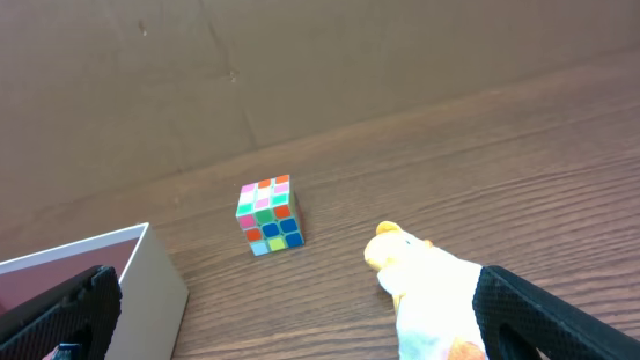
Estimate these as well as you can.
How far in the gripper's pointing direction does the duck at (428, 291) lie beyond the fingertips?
10.5 cm
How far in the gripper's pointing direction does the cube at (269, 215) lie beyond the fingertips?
24.3 cm
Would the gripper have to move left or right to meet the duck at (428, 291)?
Right
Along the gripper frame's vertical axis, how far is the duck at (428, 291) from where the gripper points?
Down: 10.7 cm
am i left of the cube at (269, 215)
No
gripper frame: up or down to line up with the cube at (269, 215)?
Down
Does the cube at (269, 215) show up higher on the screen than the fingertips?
Yes
